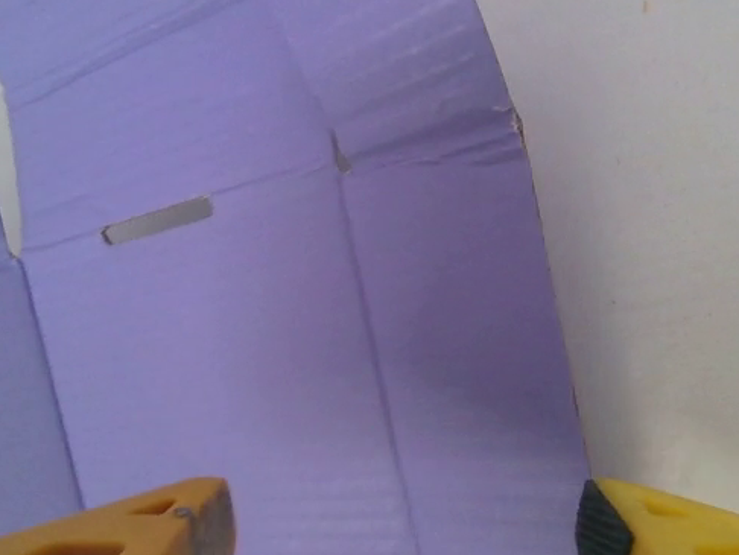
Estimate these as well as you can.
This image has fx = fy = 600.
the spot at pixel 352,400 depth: 147mm.
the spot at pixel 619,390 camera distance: 111mm.
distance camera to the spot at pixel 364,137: 144mm.
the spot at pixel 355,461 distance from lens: 147mm.
